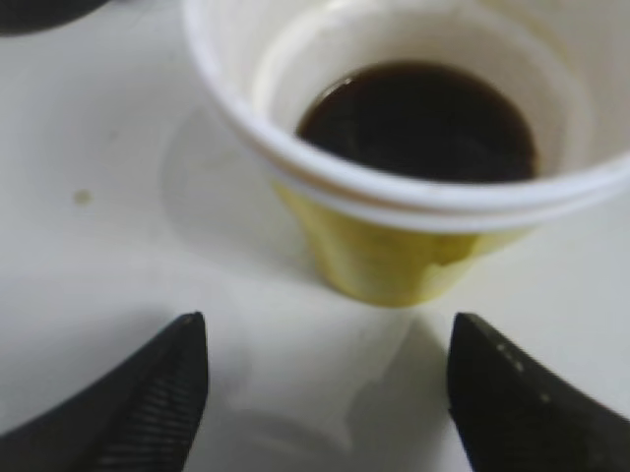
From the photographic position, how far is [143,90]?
163 millimetres

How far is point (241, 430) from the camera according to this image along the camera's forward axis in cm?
11.6

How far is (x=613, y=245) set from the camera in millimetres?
132

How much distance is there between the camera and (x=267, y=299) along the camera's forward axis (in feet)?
0.423

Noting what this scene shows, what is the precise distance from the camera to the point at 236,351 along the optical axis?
12.3 centimetres

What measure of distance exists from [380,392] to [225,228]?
6.1cm

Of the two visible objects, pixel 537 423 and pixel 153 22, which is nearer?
pixel 537 423

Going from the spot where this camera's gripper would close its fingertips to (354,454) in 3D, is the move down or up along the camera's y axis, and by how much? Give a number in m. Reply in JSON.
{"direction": "down", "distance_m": 0.023}

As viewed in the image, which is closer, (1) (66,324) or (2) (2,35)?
(1) (66,324)

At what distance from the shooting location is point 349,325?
0.410 feet

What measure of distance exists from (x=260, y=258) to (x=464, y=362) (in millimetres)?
59

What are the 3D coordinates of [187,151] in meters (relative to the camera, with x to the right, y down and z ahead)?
(-0.040, -0.021, 0.151)

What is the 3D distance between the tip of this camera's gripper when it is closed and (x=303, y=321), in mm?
9

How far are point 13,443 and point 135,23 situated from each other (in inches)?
6.02

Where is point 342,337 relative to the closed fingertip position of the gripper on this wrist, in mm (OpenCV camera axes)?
(5, -2, 3)

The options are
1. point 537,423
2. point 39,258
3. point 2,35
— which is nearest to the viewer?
point 537,423

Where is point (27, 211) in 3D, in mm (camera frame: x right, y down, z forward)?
(-85, -2, 144)

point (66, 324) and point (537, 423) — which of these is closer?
point (537, 423)

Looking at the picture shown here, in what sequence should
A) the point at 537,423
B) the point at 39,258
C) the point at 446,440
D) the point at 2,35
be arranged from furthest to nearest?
the point at 2,35 > the point at 39,258 > the point at 446,440 > the point at 537,423

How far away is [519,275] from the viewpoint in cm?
12.9

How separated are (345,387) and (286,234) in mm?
44

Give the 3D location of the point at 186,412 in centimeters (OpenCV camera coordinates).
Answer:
(-2.9, 4.3, 10.9)

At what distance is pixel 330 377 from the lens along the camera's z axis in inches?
4.73

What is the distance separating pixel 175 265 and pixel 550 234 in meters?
0.104

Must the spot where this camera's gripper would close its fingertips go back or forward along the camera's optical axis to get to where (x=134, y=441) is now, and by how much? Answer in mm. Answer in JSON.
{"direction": "back", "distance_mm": 29}

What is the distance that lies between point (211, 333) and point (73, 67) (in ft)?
0.357

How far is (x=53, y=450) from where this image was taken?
0.066 metres
